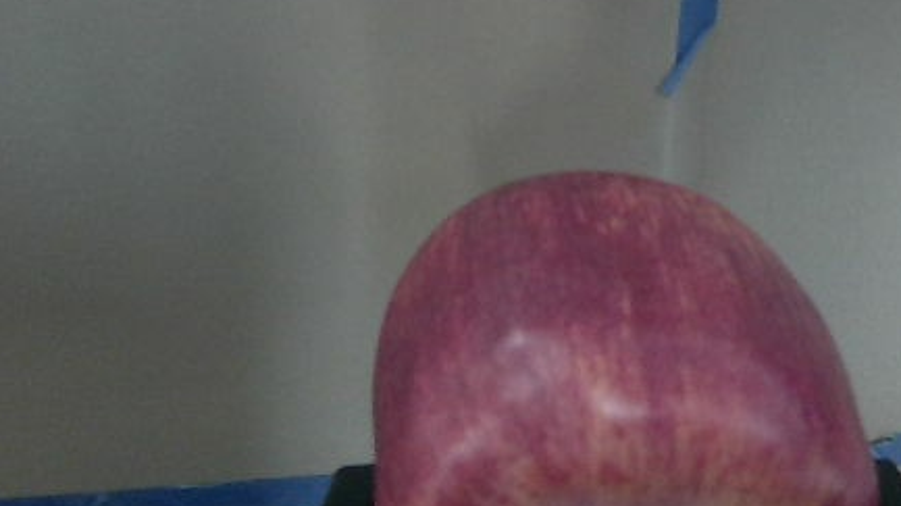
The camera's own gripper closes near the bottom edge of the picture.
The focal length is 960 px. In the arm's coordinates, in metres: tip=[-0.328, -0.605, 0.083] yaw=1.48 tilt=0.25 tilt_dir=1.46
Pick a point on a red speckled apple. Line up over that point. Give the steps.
Red speckled apple: pixel (625, 463)
Where the gripper would land: (504, 348)
Gap right in the picture ≈ -0.009 m (as if seen from straight overhead; perspective puts the point's pixel right of the landing spot)
Gap up in the picture ≈ 0.023 m (as if seen from straight overhead; perspective puts the point's pixel below the landing spot)
Picture right, in the arm's axes = (cos(yaw), sin(yaw)) = (cos(1.48), sin(1.48)) = (0.091, 0.996)
Picture up, in the arm's axes = (-sin(yaw), cos(yaw)) = (-0.996, 0.091)
Move = gap right · picture right + gap up · picture up = -0.009 · (0.091, 0.996) + 0.023 · (-0.996, 0.091) = (-0.024, -0.007) m
New position = tip + move = (-0.328, -0.605) + (-0.024, -0.007) = (-0.352, -0.612) m
Length of the move = √((-0.024)² + (-0.007)²) = 0.025 m
Lined up already (within 0.02 m)? 0.025 ≥ 0.02, so no
